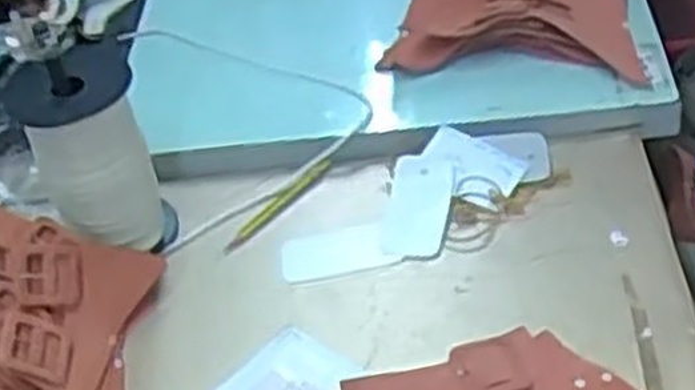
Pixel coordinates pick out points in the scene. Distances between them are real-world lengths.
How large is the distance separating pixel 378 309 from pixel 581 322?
0.158 m

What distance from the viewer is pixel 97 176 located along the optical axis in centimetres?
82.2

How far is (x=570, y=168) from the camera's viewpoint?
904 mm

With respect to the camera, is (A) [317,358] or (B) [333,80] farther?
(B) [333,80]

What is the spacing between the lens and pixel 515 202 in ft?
2.910

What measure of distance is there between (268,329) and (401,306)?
0.111m

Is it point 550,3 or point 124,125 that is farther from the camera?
point 550,3

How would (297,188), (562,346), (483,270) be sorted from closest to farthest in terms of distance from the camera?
1. (562,346)
2. (483,270)
3. (297,188)

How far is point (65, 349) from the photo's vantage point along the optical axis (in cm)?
78.3

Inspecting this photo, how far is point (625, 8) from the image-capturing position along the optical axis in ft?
3.401

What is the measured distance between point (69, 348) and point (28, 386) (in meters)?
0.039

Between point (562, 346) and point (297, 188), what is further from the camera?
point (297, 188)

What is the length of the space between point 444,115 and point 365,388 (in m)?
0.308

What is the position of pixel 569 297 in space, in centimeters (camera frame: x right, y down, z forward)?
(17.1, 7.9, 80.0)

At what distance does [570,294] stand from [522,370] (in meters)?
0.093

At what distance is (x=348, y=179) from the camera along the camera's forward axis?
951mm

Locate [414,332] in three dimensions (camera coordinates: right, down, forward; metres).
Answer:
(0.052, 0.106, 0.807)

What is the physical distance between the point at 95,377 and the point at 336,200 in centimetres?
26.7

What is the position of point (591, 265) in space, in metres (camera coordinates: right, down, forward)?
(0.195, 0.056, 0.826)

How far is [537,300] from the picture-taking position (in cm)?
80.2

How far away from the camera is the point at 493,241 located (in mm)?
861

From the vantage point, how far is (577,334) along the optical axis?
771 millimetres

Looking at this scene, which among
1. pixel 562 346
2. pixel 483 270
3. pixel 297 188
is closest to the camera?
pixel 562 346
